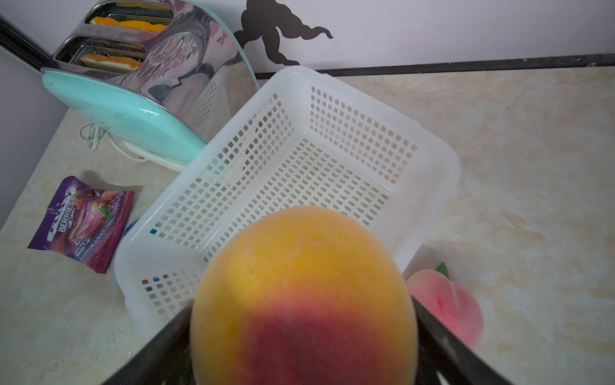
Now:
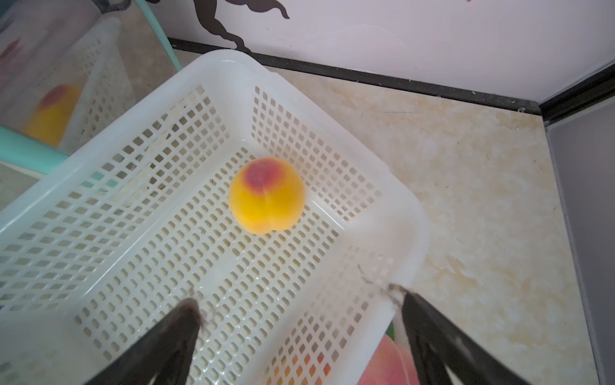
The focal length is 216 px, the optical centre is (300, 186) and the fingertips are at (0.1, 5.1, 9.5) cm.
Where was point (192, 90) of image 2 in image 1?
[270, 97]
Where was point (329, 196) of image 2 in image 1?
[375, 163]
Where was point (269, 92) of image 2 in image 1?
[321, 88]
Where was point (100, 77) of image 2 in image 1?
[217, 101]
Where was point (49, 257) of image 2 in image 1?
[184, 221]
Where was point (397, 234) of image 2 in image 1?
[433, 176]
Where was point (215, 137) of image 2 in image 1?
[285, 131]
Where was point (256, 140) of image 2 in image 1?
[314, 130]
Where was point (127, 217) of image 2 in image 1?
[228, 193]
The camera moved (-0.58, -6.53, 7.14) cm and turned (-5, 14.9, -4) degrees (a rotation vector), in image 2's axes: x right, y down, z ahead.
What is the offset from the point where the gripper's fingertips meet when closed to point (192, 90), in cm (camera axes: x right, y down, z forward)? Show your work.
Match in image 1: (270, 97)
Lens distortion: small, but non-square pixels can throw off triangulation
Depth ≈ 20.9 cm
Right of the camera ≈ -10.5 cm
Down from the camera ≈ -8.6 cm
Offset = (right, down, depth) - fingertips = (-10.5, -8.6, 20.9) - (0.1, 5.1, 9.5) = (-10.6, -13.7, 11.4) cm
Would the fingertips close on that exact spot? no
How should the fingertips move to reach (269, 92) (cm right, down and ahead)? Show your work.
Match in image 1: (321, 88)
Lens distortion: small, but non-square pixels can throw off triangulation
Depth ≈ 21.5 cm
Right of the camera ≈ -3.1 cm
Down from the camera ≈ -8.7 cm
Offset = (right, down, depth) - fingertips = (-3.1, -8.7, 21.5) - (0.1, 5.1, 9.5) = (-3.2, -13.8, 12.0) cm
Would the fingertips close on that exact spot? no
